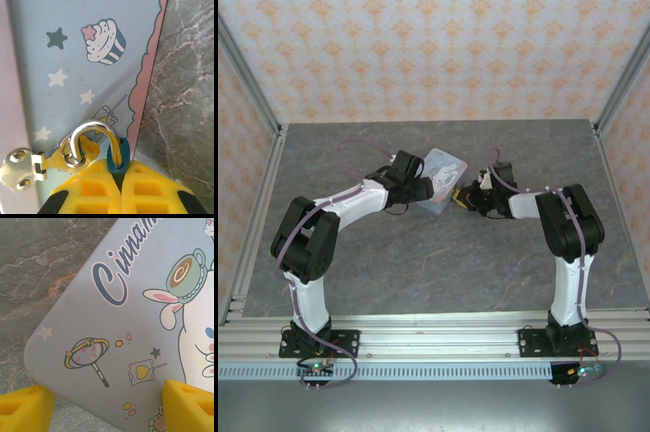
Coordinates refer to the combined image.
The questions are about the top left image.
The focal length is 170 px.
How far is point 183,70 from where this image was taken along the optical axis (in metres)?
0.07

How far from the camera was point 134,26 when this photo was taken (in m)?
0.07

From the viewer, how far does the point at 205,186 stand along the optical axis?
0.07 metres

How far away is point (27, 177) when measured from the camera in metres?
0.08

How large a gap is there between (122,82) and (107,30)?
23 millimetres

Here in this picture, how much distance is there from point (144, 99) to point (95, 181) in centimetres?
4.8

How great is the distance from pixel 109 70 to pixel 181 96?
3.3 centimetres

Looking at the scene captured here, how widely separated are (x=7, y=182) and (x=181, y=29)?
9.4 centimetres

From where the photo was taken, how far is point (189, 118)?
0.07 m

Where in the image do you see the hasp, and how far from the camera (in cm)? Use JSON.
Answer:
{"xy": [22, 167], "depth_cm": 7.4}

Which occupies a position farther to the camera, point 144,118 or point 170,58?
point 144,118

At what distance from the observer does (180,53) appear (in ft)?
0.23

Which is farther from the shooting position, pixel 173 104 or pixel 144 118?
pixel 144 118

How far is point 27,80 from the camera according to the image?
0.192 ft

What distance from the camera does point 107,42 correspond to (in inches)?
2.53

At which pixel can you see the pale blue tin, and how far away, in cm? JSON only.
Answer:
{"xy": [80, 76], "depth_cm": 6.6}

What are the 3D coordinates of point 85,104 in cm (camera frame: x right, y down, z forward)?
(-0.9, -0.1, 7.2)

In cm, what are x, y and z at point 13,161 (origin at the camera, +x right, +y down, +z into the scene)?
(-3.6, 2.1, 7.1)

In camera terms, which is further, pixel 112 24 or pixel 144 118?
pixel 144 118
